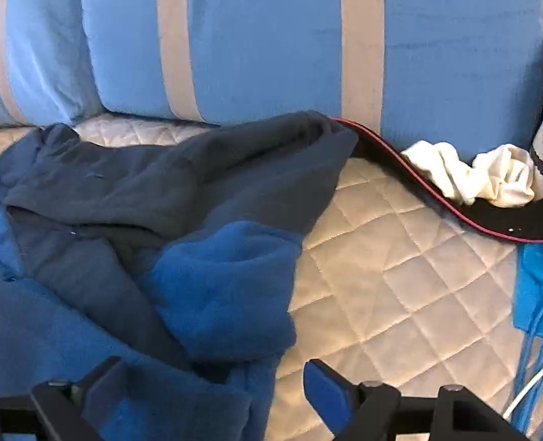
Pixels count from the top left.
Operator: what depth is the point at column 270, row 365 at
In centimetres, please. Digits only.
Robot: 23.2
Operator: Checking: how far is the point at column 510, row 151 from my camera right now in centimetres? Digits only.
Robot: 30.7
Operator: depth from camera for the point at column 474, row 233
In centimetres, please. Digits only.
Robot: 31.4
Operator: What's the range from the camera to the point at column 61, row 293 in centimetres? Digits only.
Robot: 27.1
